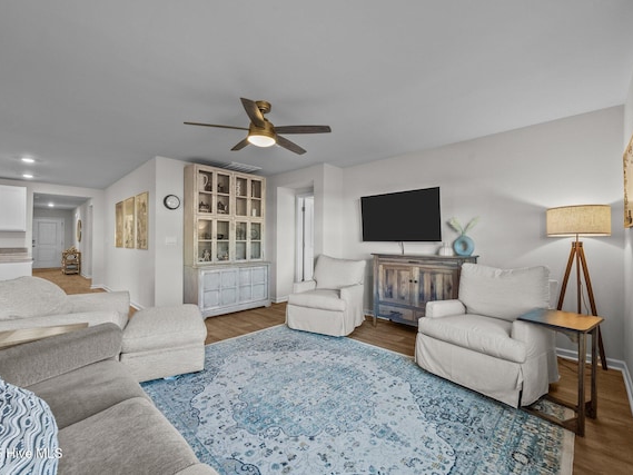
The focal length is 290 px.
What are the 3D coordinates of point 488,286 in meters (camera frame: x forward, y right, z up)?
(2.62, 1.55, -0.44)

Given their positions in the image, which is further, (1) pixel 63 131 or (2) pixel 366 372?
(1) pixel 63 131

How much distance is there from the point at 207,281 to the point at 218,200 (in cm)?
134

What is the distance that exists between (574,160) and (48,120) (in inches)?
210

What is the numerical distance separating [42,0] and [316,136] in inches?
93.8

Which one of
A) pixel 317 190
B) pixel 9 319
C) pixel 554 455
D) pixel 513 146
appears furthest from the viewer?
pixel 317 190

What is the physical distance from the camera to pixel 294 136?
137 inches

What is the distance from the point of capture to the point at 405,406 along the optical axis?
2.03 m

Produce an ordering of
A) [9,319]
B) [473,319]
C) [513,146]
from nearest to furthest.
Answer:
[9,319] < [473,319] < [513,146]

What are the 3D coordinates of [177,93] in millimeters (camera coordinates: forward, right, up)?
(2460, -1174, 1211)

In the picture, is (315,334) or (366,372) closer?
(366,372)

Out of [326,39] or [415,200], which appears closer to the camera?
[326,39]

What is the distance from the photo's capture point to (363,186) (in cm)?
469

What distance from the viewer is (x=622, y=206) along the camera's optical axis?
8.66ft

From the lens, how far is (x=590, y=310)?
9.15ft

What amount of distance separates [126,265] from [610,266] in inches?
267

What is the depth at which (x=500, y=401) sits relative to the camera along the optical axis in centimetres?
207

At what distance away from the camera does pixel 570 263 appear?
2.70 m

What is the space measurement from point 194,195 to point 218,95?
222 centimetres

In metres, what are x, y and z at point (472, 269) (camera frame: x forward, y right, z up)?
(2.80, 1.49, -0.31)

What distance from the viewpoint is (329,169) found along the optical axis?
4757 millimetres

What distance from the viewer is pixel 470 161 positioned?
359cm

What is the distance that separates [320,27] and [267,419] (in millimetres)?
2431
